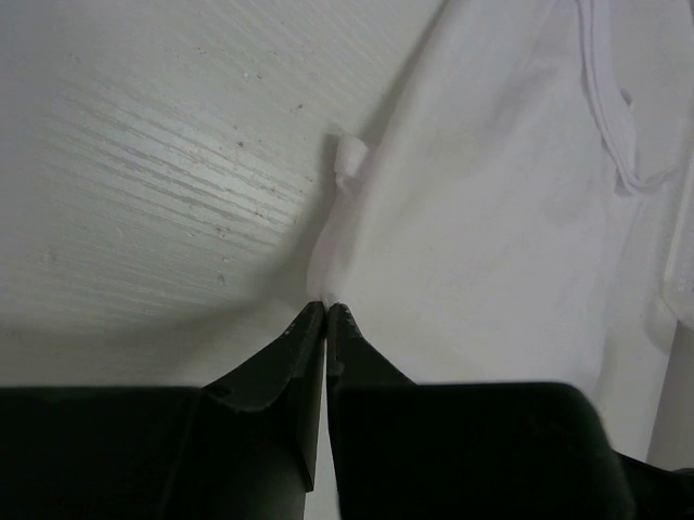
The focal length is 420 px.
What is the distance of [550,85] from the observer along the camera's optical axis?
10.59 inches

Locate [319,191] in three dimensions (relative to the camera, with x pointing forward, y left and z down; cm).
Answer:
(16.7, 0.8, -3.0)

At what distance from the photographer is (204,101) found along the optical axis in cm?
13.3

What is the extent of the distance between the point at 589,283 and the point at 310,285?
302 mm

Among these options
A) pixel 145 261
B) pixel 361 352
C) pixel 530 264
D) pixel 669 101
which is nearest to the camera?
pixel 361 352

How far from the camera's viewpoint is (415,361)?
8.58 inches

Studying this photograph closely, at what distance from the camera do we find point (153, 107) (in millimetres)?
124

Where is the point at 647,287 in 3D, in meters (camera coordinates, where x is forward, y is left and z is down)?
(0.513, -0.379, 0.027)

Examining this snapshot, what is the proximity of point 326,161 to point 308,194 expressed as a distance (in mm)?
16

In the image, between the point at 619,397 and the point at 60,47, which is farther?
the point at 619,397

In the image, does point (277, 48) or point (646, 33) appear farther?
point (646, 33)

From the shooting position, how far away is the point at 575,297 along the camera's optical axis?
0.349 meters

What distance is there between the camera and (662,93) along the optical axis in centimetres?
44.8

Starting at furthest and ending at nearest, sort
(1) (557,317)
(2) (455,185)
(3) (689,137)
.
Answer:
(3) (689,137) → (1) (557,317) → (2) (455,185)

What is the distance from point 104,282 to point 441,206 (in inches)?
6.11

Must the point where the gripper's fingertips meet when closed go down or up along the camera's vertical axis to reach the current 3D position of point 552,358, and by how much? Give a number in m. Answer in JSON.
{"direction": "down", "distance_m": 0.057}

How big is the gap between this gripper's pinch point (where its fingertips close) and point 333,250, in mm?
33

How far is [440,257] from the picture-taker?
0.219 meters

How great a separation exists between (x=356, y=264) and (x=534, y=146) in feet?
0.538

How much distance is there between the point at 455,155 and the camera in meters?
0.217

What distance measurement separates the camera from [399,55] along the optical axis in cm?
18.6

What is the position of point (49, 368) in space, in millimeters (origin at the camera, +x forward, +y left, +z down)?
(115, 80, 28)

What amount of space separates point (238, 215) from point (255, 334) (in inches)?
1.75

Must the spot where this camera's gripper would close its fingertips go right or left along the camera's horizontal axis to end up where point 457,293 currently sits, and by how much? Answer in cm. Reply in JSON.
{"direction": "right", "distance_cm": 7.0}

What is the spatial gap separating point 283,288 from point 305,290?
0.41 inches

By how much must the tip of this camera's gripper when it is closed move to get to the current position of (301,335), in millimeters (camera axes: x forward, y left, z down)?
(-41, 5, 1)

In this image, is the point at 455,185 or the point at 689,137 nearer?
the point at 455,185
